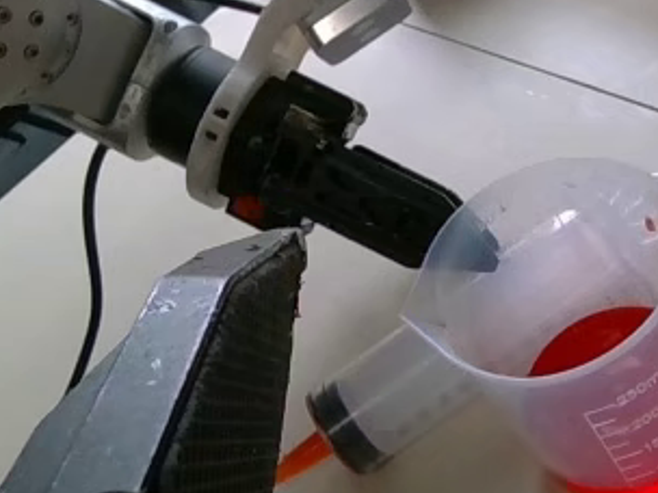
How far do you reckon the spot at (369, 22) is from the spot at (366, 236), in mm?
79 mm.
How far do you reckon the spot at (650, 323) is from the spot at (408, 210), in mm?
114 mm.
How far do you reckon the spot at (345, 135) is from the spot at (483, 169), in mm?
104 mm.
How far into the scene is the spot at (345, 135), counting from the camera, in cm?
31.7 cm.
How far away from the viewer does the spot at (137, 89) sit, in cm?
33.0 cm.
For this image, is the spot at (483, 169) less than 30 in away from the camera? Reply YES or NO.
YES.
